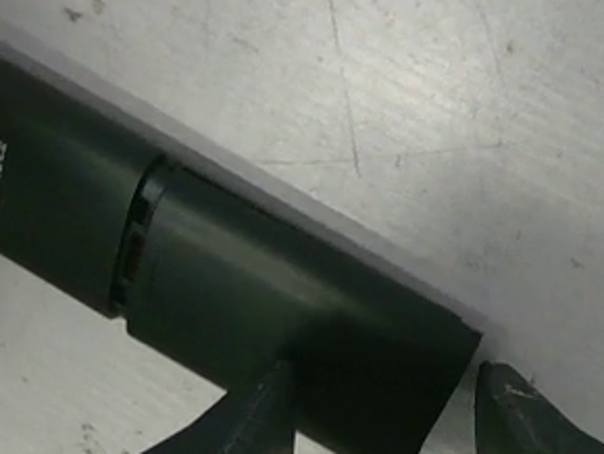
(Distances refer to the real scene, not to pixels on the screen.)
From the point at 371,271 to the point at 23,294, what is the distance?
0.292 ft

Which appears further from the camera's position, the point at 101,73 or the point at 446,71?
the point at 101,73

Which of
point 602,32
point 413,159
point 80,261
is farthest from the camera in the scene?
point 80,261

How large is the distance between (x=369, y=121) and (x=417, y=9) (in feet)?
0.07

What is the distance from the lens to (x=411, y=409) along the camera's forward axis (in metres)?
0.14

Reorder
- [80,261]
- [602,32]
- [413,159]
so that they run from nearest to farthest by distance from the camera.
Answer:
[602,32] < [413,159] < [80,261]

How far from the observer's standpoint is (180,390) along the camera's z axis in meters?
0.18

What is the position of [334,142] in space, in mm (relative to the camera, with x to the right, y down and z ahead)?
(6, -15, 145)

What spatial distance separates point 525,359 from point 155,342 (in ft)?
0.23

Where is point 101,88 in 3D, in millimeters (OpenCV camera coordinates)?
(-38, -26, 163)

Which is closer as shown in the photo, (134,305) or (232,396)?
(232,396)

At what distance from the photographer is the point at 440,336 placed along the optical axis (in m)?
0.14

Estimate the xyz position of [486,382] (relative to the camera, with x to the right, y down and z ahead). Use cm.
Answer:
(3.0, 2.5, 12.8)

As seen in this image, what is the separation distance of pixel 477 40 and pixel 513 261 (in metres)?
0.04

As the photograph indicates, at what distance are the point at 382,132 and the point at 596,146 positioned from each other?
3.6cm

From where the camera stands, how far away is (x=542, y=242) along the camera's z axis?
134mm

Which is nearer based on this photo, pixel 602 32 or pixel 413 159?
pixel 602 32

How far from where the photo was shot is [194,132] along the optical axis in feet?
0.51

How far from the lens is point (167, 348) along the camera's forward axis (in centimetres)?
16.0

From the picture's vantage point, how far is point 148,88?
15.8 centimetres

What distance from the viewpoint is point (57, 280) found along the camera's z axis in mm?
165

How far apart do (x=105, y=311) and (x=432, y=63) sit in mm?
79

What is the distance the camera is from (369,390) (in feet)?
0.47
